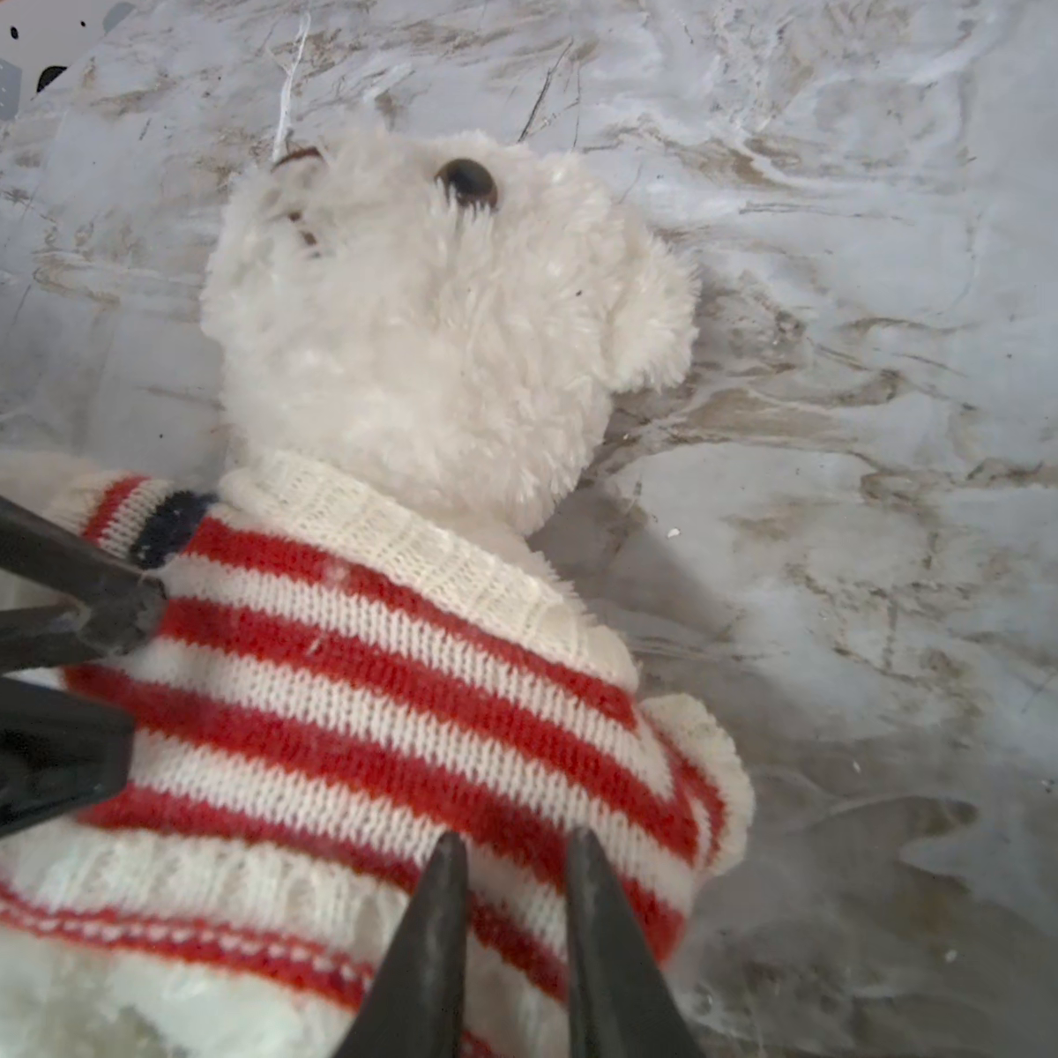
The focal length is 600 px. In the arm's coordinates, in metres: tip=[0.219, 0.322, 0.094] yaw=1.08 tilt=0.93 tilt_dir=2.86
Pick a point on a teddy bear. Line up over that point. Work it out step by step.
Teddy bear: at (379, 689)
Spot straight below the gripper: (515, 859)
Gap right in the image ~ -0.023 m
Gap up in the image ~ 0.025 m
Image right, in the arm's axes = (cos(yaw), sin(yaw)) = (cos(1.08), sin(1.08)) = (0.471, 0.882)
Image up, in the arm's axes = (-sin(yaw), cos(yaw)) = (-0.882, 0.471)
Move = gap right * image right + gap up * image up = -0.023 * (0.471, 0.882) + 0.025 * (-0.882, 0.471) = (-0.033, -0.009) m
Goal = tip + move = (0.219, 0.322) + (-0.033, -0.009) = (0.186, 0.313) m
Distance to move = sqrt((-0.033)**2 + (-0.009)**2) = 0.034 m
Already lined up (within 0.02 m)? 0.034 >= 0.02, so no
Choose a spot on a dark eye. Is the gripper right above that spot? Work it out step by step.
Dark eye: at (467, 182)
Spot straight below the gripper: (515, 859)
Gap right in the image ~ -0.006 m
Gap up in the image ~ 0.132 m
Image right, in the arm's axes = (cos(yaw), sin(yaw)) = (cos(1.08), sin(1.08)) = (0.471, 0.882)
Image up, in the arm's axes = (-sin(yaw), cos(yaw)) = (-0.882, 0.471)
Move = gap right * image right + gap up * image up = -0.006 * (0.471, 0.882) + 0.132 * (-0.882, 0.471) = (-0.119, 0.057) m
Goal = tip + move = (0.219, 0.322) + (-0.119, 0.057) = (0.100, 0.379) m
Distance to move = sqrt((-0.119)**2 + 0.057**2) = 0.132 m
Lined up (within 0.02 m)? 0.132 >= 0.02, so no
